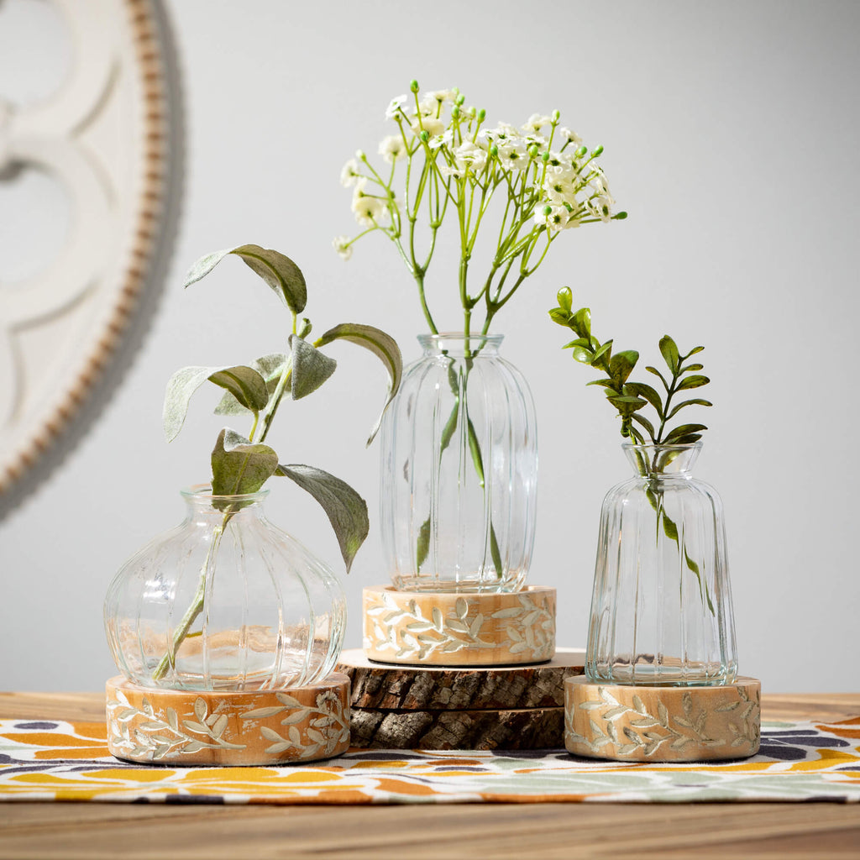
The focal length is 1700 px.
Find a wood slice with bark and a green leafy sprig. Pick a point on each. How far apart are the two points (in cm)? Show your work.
Wood slice with bark: at (459, 684), depth ≈ 78.6 cm
Green leafy sprig: at (262, 406), depth ≈ 77.6 cm
Difference in the image plane ≈ 15.7 cm
Depth difference = 78.6 - 77.6 = 1.0 cm
Total distance = √(difference in the image plane² + depth difference²) = √(15.7² + 1.0²) = 15.7 cm
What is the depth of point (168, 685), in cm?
74.9
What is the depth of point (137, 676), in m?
0.76
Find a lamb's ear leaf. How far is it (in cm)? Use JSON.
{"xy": [262, 267], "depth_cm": 78.1}
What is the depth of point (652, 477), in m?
0.78
